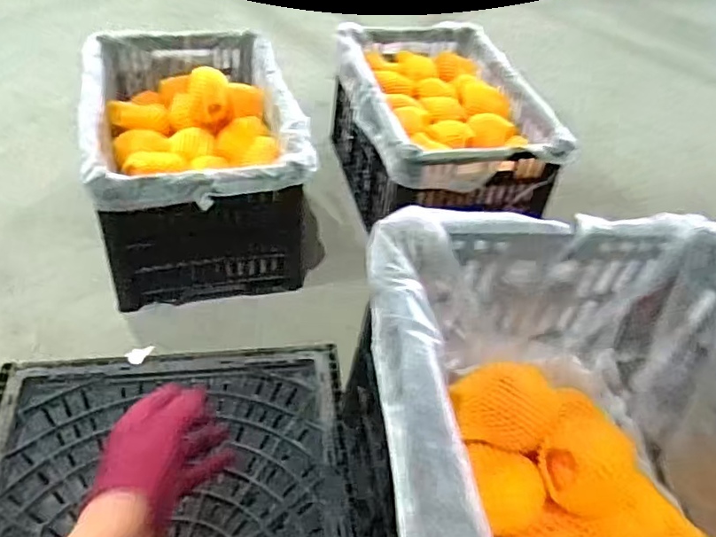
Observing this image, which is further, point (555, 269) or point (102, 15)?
point (102, 15)

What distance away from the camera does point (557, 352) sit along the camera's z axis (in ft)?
2.096

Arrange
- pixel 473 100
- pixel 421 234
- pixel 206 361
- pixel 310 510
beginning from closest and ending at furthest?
1. pixel 421 234
2. pixel 310 510
3. pixel 206 361
4. pixel 473 100

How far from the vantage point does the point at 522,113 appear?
123.0 cm

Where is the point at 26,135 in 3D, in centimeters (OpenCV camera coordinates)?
(-80.0, -32.1, 142.2)

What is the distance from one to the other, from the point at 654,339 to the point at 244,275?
0.717 metres

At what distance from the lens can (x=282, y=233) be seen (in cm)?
108.0

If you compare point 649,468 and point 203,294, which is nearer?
point 649,468

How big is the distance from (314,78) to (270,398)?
1.202 m

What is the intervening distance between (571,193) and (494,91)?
420 mm

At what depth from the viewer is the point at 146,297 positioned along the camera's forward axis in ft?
3.440

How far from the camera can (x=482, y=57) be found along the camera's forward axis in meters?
1.407

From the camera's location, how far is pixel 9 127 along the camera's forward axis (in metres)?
1.437

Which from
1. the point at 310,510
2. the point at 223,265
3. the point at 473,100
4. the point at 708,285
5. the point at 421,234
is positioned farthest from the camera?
the point at 473,100

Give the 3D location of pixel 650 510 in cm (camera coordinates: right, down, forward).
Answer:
(27.8, 23.0, 55.2)

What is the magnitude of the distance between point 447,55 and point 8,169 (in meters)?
1.069

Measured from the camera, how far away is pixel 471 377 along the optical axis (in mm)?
570

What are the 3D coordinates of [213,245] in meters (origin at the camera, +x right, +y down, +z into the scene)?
(-0.261, -0.042, 1.061)

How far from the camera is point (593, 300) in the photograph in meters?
0.597

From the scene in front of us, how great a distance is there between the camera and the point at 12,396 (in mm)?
661

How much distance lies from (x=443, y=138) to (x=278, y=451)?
770 millimetres

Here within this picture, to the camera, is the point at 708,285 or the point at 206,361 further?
the point at 206,361

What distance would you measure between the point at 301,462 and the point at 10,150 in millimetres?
1166
